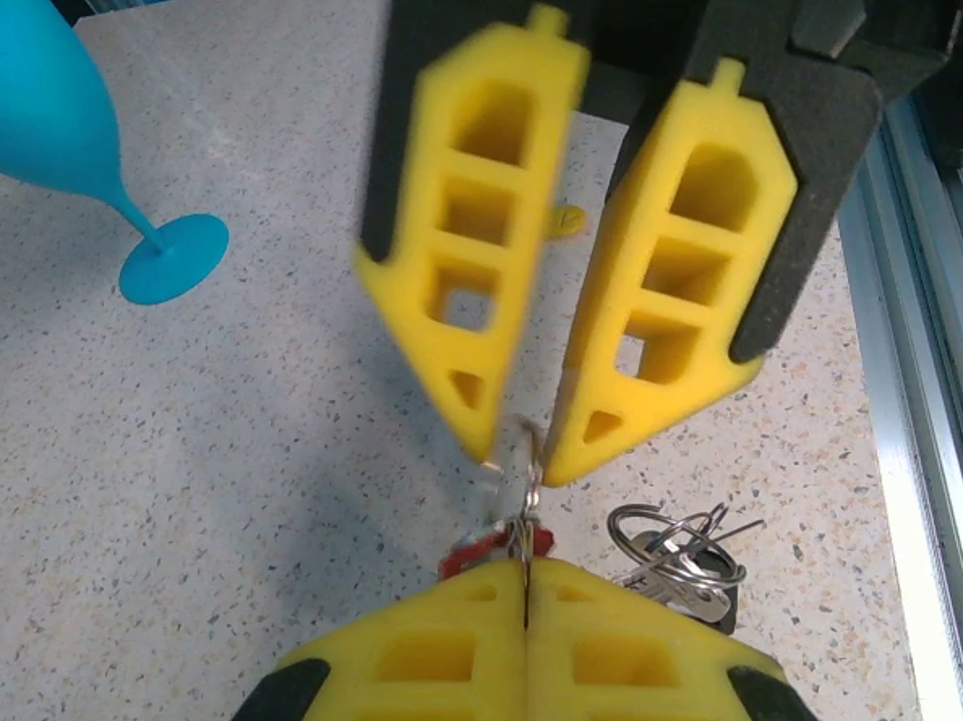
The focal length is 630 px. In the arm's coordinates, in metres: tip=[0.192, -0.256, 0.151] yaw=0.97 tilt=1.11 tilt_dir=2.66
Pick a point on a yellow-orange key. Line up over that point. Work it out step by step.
Yellow-orange key: at (564, 222)
Spot straight below the gripper: (629, 717)
Gap right in the picture ≈ -0.011 m
Gap up in the picture ≈ 0.225 m
Picture right, in the arm's axes = (cos(yaw), sin(yaw)) = (cos(0.97), sin(0.97)) = (0.565, 0.825)
Picture up, in the arm's axes = (-sin(yaw), cos(yaw)) = (-0.825, 0.565)
Move = gap right · picture right + gap up · picture up = -0.011 · (0.565, 0.825) + 0.225 · (-0.825, 0.565) = (-0.192, 0.118) m
Goal = tip + move = (0.192, -0.256) + (-0.192, 0.118) = (0.000, -0.138) m
Distance to move = √((-0.192)² + 0.118²) = 0.225 m
Lined up before moving (within 0.02 m)? 0.225 ≥ 0.02, so no
